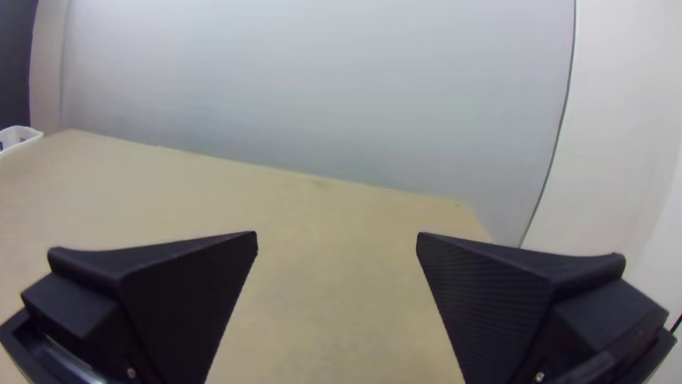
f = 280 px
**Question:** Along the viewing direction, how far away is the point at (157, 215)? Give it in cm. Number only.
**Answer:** 33.0

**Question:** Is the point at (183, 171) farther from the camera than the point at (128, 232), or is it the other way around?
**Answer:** point at (183, 171)

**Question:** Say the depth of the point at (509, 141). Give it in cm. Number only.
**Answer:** 61.5

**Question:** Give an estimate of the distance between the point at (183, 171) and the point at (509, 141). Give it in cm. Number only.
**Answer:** 75.8

